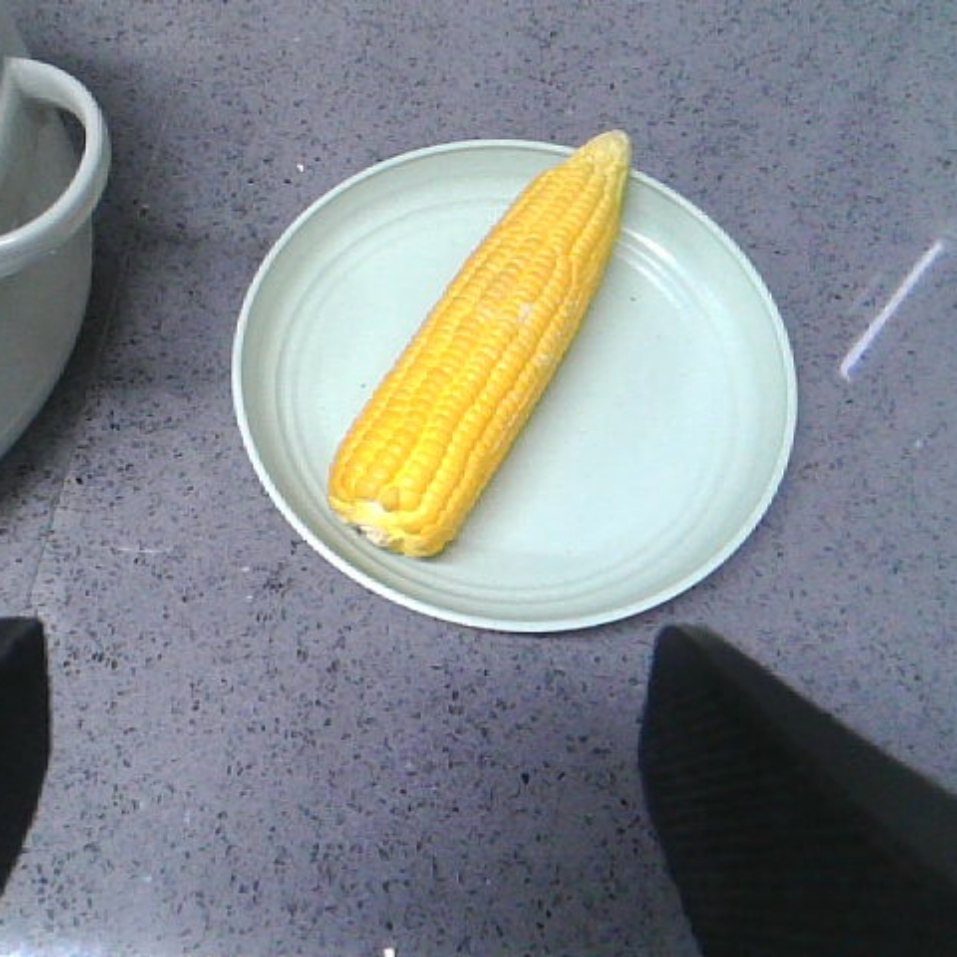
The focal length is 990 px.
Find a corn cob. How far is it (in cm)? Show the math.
Location: (417, 459)
Edges: (440, 301), (554, 372)
Apparent size = sqrt((554 - 440)**2 + (372 - 301)**2) = 134 px
Physical size ~ 4.5 cm
Distance = focal length * physical size / apparent size = 990 * 4.5 / 134 = 33.2 cm
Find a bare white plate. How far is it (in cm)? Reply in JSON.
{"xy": [646, 463], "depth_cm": 35.1}
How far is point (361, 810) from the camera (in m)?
0.313
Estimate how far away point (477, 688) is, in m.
0.328
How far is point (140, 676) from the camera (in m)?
0.331
